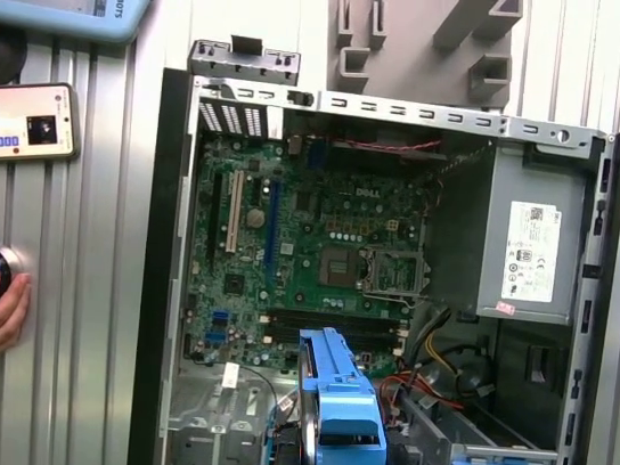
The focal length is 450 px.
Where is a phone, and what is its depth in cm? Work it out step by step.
Pixel: (8, 120)
Edge pixels: (7, 85), (10, 159)
Size in pixels = √((10 - 7)² + (159 - 85)²) = 74 px
Physical size ≈ 7.7 cm
Depth = focal length · physical size / size in pixels = 450 · 7.7 / 74 = 46.8 cm
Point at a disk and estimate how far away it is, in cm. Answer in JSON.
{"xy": [344, 446], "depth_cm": 13.5}
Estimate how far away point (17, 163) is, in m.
0.48
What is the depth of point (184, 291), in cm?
43.5
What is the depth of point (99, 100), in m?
0.48
